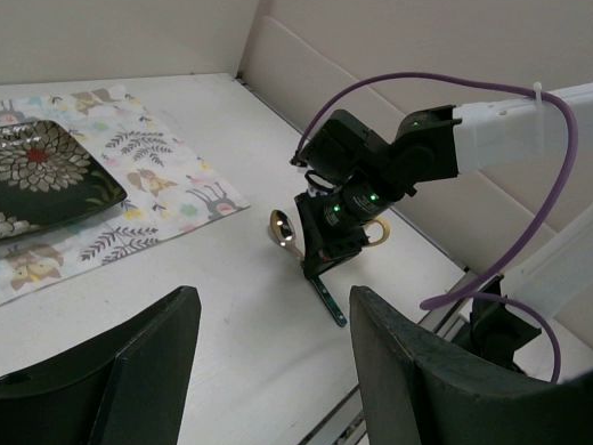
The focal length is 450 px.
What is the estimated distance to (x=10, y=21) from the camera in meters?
0.655

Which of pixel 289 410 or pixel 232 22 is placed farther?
pixel 232 22

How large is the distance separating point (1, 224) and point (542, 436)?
0.583m

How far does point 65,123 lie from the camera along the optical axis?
68.7 cm

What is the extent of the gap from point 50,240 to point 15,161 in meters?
0.142

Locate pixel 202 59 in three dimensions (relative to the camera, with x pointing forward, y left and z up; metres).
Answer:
(0.988, 0.206, 0.354)

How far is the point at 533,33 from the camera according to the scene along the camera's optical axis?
726 millimetres

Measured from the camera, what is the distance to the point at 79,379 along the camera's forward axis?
0.070 metres

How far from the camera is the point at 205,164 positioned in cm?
75.7

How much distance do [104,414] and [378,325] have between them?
0.060 meters

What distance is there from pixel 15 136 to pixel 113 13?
29.6 cm

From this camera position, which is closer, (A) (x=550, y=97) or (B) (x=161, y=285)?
(A) (x=550, y=97)

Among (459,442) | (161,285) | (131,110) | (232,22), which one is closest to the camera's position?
(459,442)

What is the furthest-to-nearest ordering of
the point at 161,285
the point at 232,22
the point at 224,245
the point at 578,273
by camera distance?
the point at 232,22
the point at 224,245
the point at 161,285
the point at 578,273

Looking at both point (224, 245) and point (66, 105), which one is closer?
point (224, 245)

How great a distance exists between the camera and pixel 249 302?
0.573 meters

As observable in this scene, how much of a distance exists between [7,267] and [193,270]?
0.679 feet

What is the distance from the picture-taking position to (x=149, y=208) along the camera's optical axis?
0.625 metres

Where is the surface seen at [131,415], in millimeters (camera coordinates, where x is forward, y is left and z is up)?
(84, 32, -38)

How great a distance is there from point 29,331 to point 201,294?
0.627 feet

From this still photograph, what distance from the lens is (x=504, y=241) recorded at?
840 mm

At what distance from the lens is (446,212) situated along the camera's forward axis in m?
0.893

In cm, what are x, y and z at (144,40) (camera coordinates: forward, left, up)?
(84.3, 28.5, 34.0)
